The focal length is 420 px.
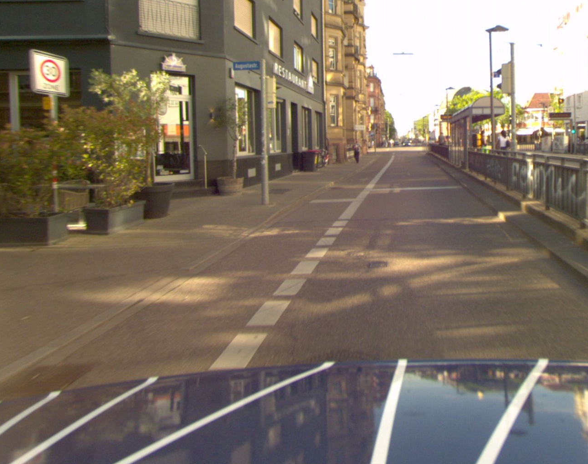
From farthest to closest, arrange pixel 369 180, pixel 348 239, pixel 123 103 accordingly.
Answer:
pixel 369 180 > pixel 123 103 > pixel 348 239

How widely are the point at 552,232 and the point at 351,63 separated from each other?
33.7 m

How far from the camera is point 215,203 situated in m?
11.9

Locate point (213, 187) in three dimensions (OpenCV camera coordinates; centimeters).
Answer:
(-210, -130, 1262)

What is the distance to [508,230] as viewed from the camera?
264 inches

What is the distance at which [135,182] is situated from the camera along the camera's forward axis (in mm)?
8271

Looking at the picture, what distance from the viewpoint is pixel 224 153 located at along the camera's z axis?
41.7 feet

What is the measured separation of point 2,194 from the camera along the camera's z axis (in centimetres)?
742

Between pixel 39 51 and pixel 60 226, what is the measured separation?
19.6 feet

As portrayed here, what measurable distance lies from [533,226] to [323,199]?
7.14 meters

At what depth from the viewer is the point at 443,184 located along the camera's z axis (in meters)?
13.9

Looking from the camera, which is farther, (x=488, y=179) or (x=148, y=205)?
(x=488, y=179)

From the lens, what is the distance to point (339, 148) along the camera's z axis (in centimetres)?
2859

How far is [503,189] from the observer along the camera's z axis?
9710 millimetres

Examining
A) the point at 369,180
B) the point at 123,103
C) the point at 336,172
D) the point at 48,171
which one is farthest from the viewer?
the point at 336,172

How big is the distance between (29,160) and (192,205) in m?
5.13

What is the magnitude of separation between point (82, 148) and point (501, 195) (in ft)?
27.1

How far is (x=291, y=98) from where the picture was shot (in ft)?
62.5

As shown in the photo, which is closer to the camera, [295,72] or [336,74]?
[295,72]

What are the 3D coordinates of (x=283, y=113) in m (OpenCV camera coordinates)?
(-0.39, -5.18, 18.47)

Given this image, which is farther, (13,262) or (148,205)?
(148,205)

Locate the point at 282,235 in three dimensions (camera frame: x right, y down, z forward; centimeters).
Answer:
(-13, 5, 835)

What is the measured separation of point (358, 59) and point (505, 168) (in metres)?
31.2
